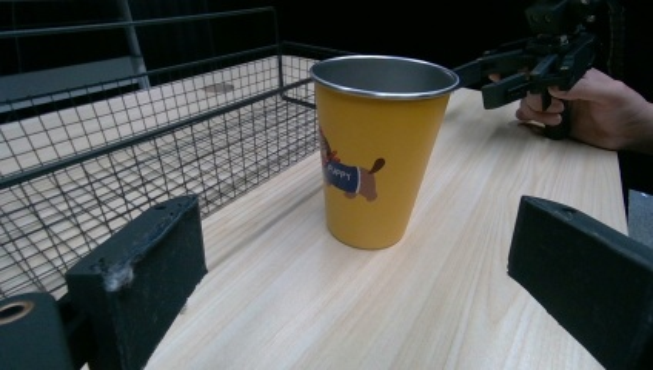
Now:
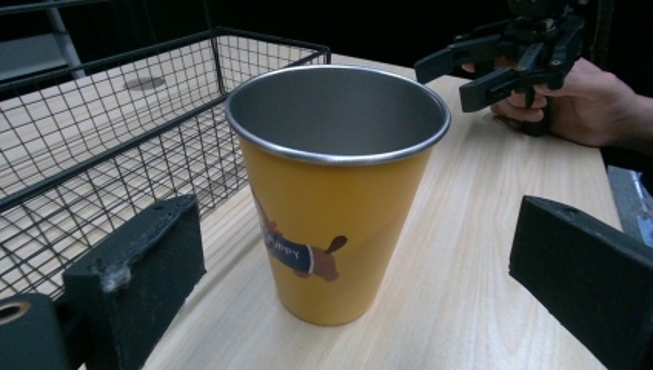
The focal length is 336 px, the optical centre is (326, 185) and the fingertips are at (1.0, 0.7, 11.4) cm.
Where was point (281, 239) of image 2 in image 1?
[338, 165]
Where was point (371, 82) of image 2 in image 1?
[407, 68]
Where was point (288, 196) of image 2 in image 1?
[347, 125]
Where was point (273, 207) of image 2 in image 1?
[336, 137]
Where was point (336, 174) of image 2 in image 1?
[380, 106]
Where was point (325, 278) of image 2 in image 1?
[367, 198]
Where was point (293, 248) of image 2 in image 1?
[346, 171]
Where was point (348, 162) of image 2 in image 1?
[389, 97]
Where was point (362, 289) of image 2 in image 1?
[393, 216]
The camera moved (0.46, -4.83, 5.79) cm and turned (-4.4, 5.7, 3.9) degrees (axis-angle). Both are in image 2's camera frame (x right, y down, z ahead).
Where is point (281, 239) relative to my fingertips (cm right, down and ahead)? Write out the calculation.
Match in image 1: (338, 165)
Lens distortion: small
With the camera's turn undone = (338, 165) rotated by (4.4, -5.7, -3.9) degrees = (302, 139)
Parallax in y = 139 - 239 = -100 px
Pixels from centre = 139 - 185 = -46 px
Depth = (focal length * move down - pixels from centre * move ahead) / parallax = (336 * (-4.83) - (-46) * 5.79) / (-100) = (-1622.88 - (-266.34)) / (-100) = -1356.54 / (-100) = 13.6 cm
Right of the camera = (x - centre x) * depth / focal length = (281 - 326) * 13.6 / 336 = -1.8 cm
Down from the camera = (y - centre y) * depth / focal length = (239 - 185) * 13.6 / 336 = 2.2 cm
From the fingertips = (right, down, depth) - fingertips = (-1.8, 2.2, 13.6) - (1.0, 0.7, 11.4) = (-2.8, 1.5, 2.2) cm
If I closed now, would that point be between the fingertips? no
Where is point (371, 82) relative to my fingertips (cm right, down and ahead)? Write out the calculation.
Match in image 1: (407, 68)
Lens distortion: small
With the camera's turn undone = (407, 68) rotated by (4.4, -5.7, -3.9) degrees = (365, 36)
Parallax in y = 36 - 82 = -46 px
Pixels from centre = 36 - 185 = -149 px
Depth = (focal length * move down - pixels from centre * move ahead) / parallax = (336 * (-4.83) - (-149) * 5.79) / (-46) = (-1622.88 - (-862.71)) / (-46) = -760.17 / (-46) = 16.5 cm
Right of the camera = (x - centre x) * depth / focal length = (371 - 326) * 16.5 / 336 = 2.2 cm
Down from the camera = (y - centre y) * depth / focal length = (82 - 185) * 16.5 / 336 = -5.1 cm
From the fingertips = (right, down, depth) - fingertips = (2.2, -5.1, 16.5) - (1.0, 0.7, 11.4) = (1.2, -5.8, 5.1) cm
If I closed now, would that point be between the fingertips? no
